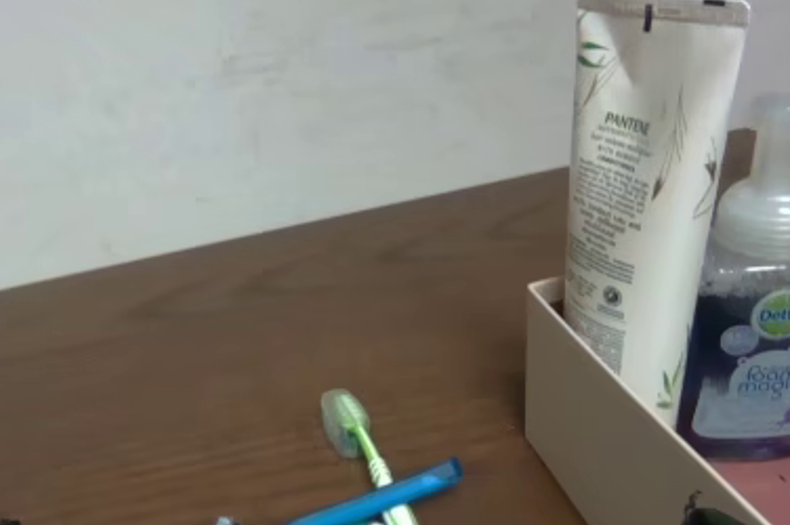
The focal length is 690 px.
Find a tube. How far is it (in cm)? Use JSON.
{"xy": [658, 43], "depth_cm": 22.4}
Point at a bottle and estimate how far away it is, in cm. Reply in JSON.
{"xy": [788, 274], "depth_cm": 27.3}
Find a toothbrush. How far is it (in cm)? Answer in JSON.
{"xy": [364, 507], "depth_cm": 31.3}
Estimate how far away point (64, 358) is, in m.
0.490
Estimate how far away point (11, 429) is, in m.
0.426
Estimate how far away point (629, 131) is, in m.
0.240
